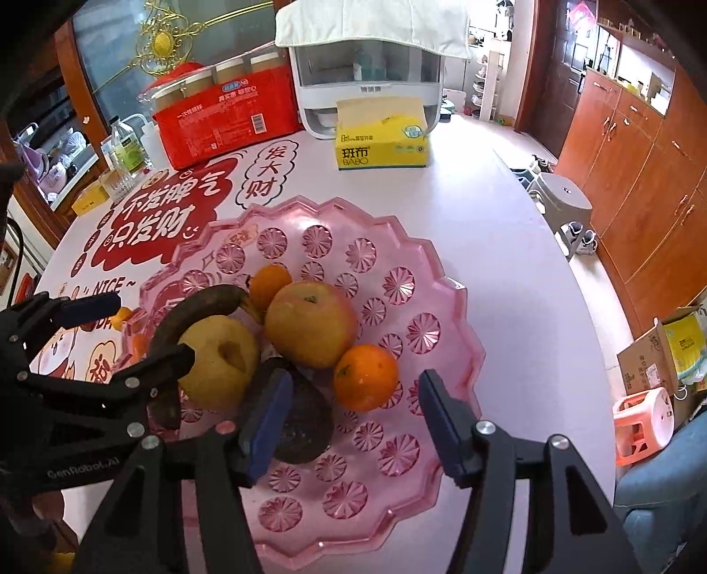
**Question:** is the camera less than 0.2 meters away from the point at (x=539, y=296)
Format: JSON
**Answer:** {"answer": false}

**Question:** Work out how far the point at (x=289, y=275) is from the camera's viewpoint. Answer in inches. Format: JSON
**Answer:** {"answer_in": 8.6}

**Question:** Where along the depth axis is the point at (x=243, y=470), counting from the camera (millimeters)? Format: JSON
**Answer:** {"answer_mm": 59}

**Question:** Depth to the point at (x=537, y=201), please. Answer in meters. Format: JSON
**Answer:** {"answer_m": 0.993}

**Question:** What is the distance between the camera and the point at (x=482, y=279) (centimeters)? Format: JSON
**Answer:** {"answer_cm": 25.6}

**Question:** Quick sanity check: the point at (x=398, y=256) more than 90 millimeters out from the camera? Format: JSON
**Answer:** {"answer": true}

